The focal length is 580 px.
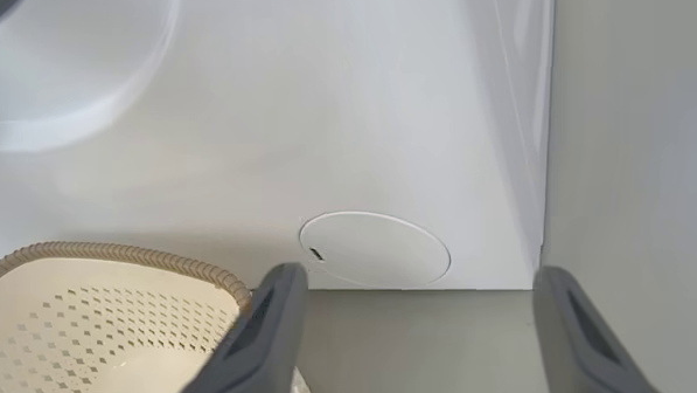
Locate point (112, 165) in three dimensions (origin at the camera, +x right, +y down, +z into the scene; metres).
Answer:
(-0.146, -0.019, 0.372)

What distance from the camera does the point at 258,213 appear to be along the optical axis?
383mm

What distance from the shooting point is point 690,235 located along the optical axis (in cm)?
39.6

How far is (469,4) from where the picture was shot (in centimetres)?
22.3

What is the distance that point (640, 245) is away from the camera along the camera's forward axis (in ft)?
1.335

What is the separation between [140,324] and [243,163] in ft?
0.741

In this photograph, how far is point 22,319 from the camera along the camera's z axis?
484 millimetres

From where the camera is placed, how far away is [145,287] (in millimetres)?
425

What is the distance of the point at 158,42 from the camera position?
0.280 meters

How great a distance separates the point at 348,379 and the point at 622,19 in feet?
1.437

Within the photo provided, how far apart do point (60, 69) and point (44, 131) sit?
0.182 ft

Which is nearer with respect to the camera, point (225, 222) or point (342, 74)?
point (342, 74)

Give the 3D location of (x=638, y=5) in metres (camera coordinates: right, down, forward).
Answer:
(0.298, -0.195, 0.553)

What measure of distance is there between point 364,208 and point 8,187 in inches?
10.49

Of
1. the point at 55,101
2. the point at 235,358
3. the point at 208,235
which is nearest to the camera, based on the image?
the point at 235,358

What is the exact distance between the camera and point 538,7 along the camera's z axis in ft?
1.446

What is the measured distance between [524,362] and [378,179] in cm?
17.7

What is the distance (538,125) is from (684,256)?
0.463 ft

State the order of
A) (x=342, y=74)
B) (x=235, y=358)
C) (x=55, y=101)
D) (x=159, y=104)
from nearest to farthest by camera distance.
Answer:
(x=235, y=358) → (x=342, y=74) → (x=159, y=104) → (x=55, y=101)

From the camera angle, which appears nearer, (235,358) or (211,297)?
(235,358)

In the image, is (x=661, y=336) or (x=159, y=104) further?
(x=661, y=336)

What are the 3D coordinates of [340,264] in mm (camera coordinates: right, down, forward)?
(-4, 51, 421)

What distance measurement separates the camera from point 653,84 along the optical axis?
0.488 m
